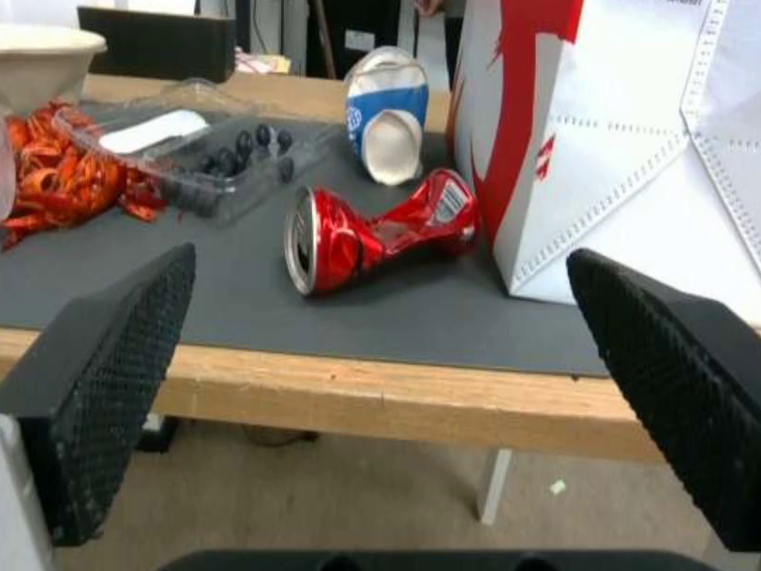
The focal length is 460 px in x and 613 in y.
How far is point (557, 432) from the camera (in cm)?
24.2
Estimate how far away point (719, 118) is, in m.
0.262
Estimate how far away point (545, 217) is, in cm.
29.7
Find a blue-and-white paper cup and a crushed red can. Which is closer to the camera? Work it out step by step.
Blue-and-white paper cup: pixel (387, 125), depth ≈ 45.3 cm
Crushed red can: pixel (379, 229), depth ≈ 32.2 cm
Depths: 32.2 < 45.3
Closer to the camera: crushed red can
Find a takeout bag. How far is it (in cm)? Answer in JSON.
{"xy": [632, 88], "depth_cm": 26.1}
